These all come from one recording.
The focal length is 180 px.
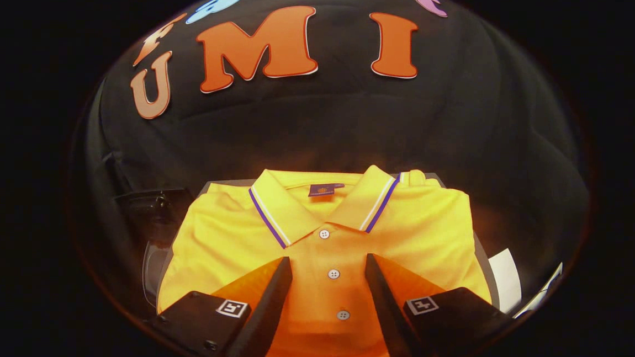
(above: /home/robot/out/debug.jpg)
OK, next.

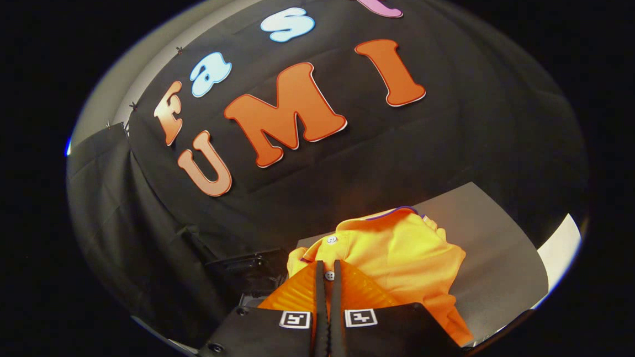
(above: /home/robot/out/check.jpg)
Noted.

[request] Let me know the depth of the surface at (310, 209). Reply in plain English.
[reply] The camera is 73.2 cm from the surface at (310, 209).
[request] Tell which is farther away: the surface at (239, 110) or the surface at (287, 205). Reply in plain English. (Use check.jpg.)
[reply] The surface at (287, 205) is the farther one.
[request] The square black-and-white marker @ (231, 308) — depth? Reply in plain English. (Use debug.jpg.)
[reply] It's roughly 5.9 cm from the lens.
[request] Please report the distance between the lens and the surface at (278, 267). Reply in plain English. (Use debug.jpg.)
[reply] Roughly 12.4 cm from the viewpoint.
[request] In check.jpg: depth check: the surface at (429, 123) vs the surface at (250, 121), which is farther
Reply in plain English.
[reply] It's the surface at (250, 121).
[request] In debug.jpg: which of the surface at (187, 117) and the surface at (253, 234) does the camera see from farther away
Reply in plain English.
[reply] Probably the surface at (187, 117).
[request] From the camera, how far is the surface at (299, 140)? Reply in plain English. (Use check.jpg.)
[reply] I'd estimate 60.5 cm.
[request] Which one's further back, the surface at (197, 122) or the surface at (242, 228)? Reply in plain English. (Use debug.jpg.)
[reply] The surface at (197, 122), it's more distant.
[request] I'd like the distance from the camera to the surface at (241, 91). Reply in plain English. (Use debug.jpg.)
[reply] 45.2 cm from the camera.
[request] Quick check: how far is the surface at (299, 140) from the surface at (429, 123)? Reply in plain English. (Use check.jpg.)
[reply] They're about 45.4 cm apart.
